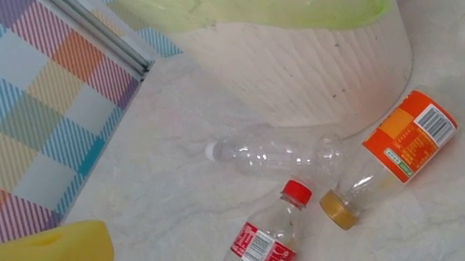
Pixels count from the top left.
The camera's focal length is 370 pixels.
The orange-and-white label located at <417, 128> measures 7.4 centimeters across.
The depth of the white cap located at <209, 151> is 51.2 centimeters.
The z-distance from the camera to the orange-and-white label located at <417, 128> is 33.7 centimeters.
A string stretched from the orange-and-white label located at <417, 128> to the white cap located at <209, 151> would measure 29.2 centimeters.
